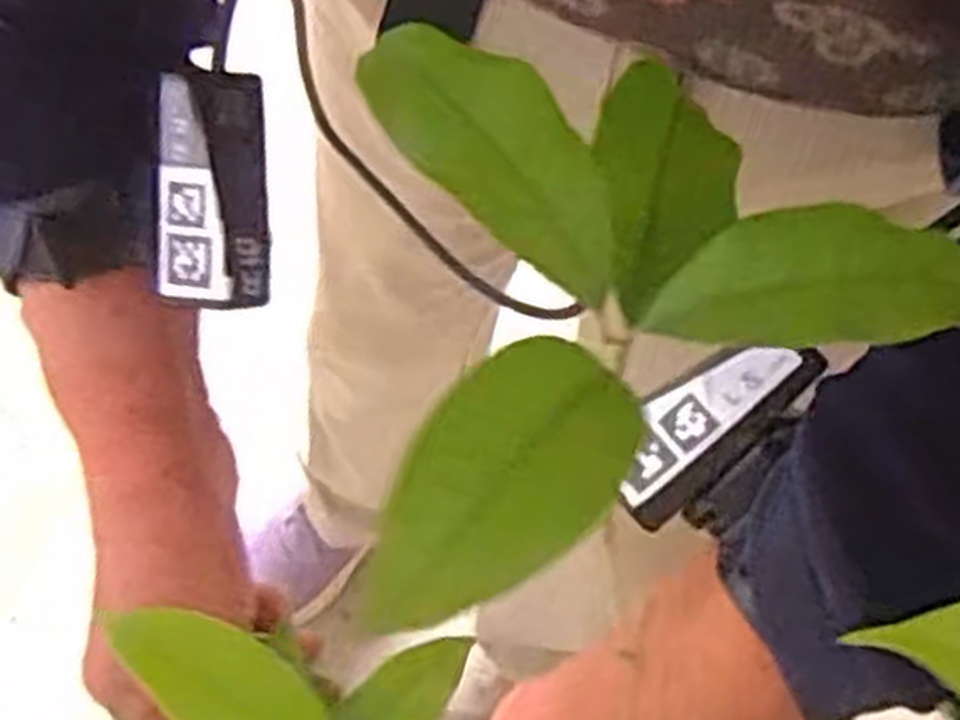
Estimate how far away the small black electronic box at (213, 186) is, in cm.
34.1
